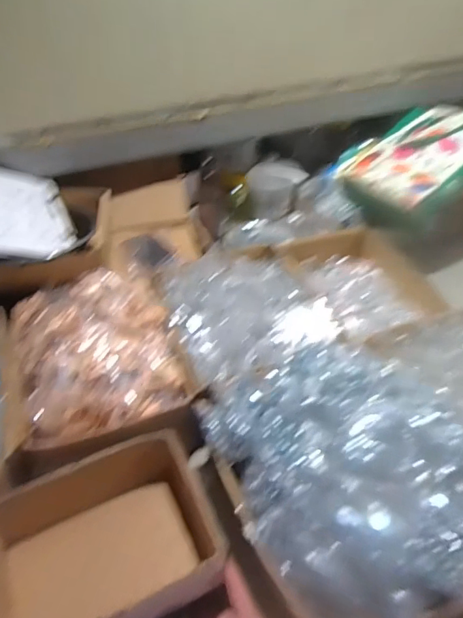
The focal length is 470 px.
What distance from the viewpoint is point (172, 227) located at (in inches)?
40.57

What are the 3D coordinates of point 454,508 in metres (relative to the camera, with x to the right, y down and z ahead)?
(0.222, 0.196, 0.534)

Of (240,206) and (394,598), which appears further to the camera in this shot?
(240,206)

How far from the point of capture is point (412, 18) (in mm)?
1008

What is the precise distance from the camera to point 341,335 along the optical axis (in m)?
0.754

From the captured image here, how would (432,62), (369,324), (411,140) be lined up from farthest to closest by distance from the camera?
(432,62)
(411,140)
(369,324)

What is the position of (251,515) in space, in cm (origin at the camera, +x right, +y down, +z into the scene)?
(1.9, 22.9, 57.4)

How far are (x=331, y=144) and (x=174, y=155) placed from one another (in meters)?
0.546

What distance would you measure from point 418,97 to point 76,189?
2.916 ft

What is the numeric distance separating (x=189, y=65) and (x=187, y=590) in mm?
906

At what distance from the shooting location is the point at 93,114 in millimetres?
1006

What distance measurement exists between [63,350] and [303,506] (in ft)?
1.264

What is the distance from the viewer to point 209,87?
0.979 metres

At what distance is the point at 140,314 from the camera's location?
0.770 m

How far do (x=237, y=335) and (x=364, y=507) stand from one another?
316 mm

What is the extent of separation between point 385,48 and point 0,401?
1052 mm

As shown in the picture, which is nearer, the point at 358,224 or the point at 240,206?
the point at 358,224

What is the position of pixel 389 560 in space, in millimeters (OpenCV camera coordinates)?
(145, 232, 496)

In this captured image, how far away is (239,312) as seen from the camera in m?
0.774

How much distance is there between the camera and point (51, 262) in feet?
2.699

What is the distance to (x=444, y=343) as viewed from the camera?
2.490 feet

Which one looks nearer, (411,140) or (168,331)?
(168,331)

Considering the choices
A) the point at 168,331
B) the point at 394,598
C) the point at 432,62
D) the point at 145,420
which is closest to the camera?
the point at 394,598
